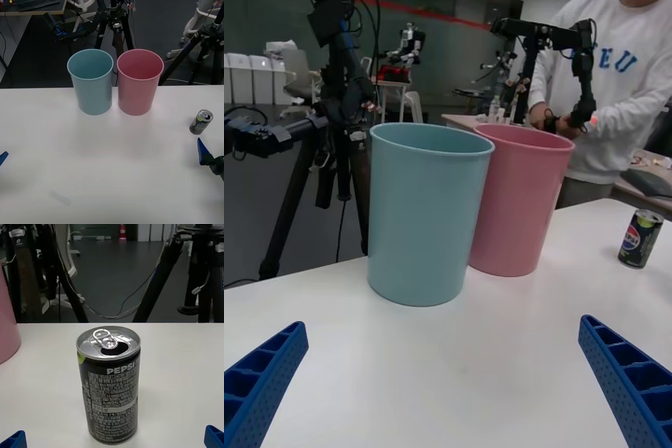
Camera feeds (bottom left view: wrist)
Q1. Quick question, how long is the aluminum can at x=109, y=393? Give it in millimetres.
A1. approximately 114 millimetres

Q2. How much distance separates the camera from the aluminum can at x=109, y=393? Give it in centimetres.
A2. approximately 19.5 centimetres

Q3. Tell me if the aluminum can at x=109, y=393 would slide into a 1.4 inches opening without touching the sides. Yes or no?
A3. no

